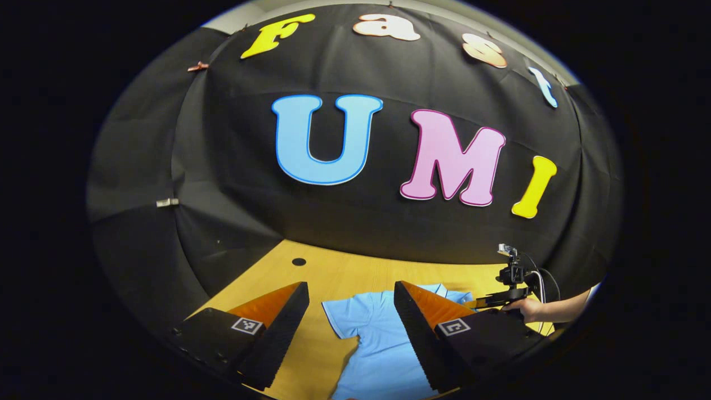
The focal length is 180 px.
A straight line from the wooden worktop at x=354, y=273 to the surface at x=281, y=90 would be 74.8 cm long.
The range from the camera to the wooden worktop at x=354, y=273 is 58.4 cm.
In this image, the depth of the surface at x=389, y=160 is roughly 50.8 cm.
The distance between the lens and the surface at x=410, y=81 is 40.9 cm.
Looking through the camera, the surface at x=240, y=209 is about 61.4 cm away.
